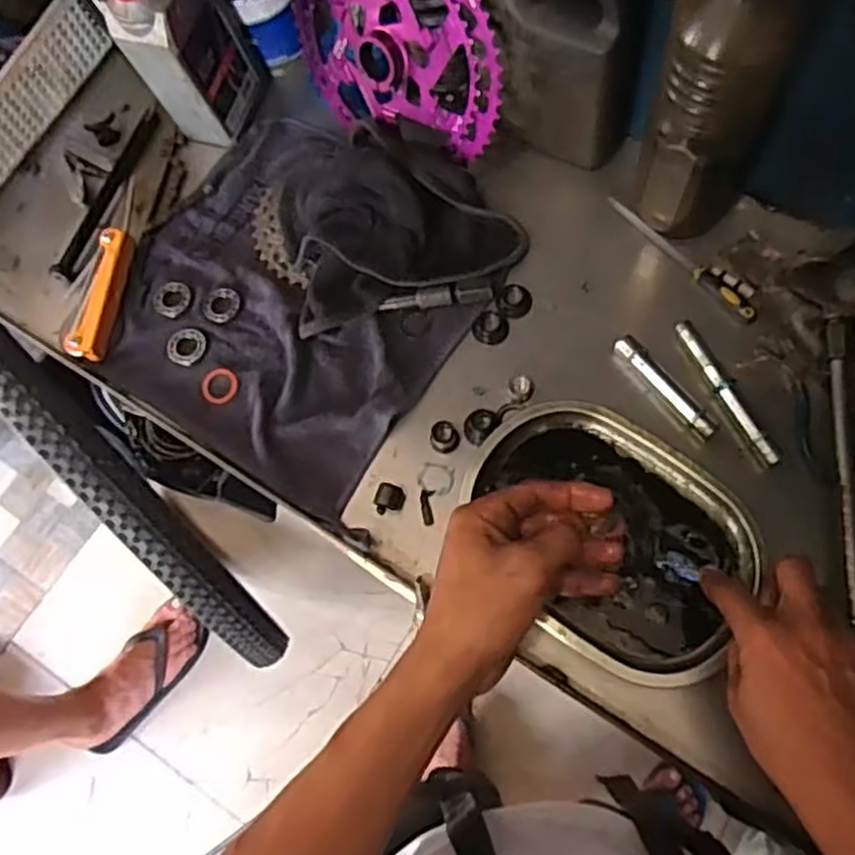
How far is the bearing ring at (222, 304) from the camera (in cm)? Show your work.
Endpoints: (202, 306), (241, 306)
Actual span ≈ 3.2 cm
Span in pixels = 241 − 202 = 39 px
Focal length ≈ 770 px
Distance from the camera = focal length × actual span / span in pixels = 770 × 3.2 / 39 = 63.2 cm
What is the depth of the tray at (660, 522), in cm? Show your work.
Endpoints: (469, 483), (726, 647)
Actual span ≈ 22.3 cm
Span in pixels = √((726 − 469)² + (647 − 483)²) = 305 px
Distance from the camera = focal length × actual span / span in pixels = 770 × 22.3 / 305 = 56.3 cm
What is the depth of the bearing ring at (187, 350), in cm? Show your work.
Endpoints: (166, 347), (207, 347)
Actual span ≈ 3.3 cm
Span in pixels = 207 − 166 = 41 px
Distance from the camera = focal length × actual span / span in pixels = 770 × 3.3 / 41 = 62.0 cm
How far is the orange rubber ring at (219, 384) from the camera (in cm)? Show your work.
Endpoints: (200, 386), (239, 386)
Actual span ≈ 3.1 cm
Span in pixels = 239 − 200 = 39 px
Distance from the camera = focal length × actual span / span in pixels = 770 × 3.1 / 39 = 61.2 cm
